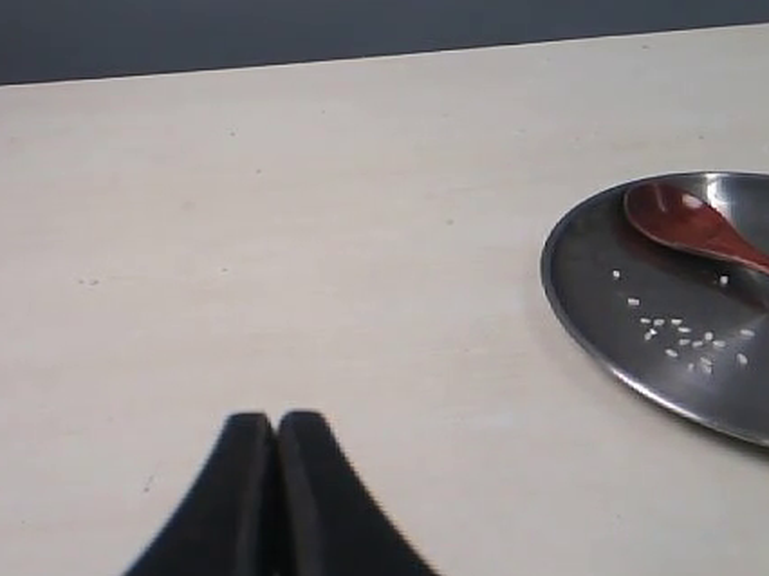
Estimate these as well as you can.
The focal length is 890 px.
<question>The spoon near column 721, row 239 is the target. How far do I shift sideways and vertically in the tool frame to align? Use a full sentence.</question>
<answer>In gripper coordinates, pointing the fingers straight at the spoon near column 721, row 239 calls for a shift of 228 millimeters to the right and 84 millimeters down.</answer>
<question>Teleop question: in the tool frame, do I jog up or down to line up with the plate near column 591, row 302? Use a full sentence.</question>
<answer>For pointing at the plate near column 591, row 302, the required vertical shift in the gripper's own frame is down.</answer>
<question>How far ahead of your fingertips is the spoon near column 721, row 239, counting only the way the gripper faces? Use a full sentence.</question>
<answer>Ignoring sideways offset, the spoon near column 721, row 239 is ahead of the fingertips along the tool axis by 321 millimeters.</answer>
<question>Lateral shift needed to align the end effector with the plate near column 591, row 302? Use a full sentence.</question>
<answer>Compared with the fingertips, the plate near column 591, row 302 sits off to the side by 153 millimeters to the right.</answer>
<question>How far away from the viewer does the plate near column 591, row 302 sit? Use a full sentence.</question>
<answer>The range from the camera to the plate near column 591, row 302 is 423 millimeters.</answer>
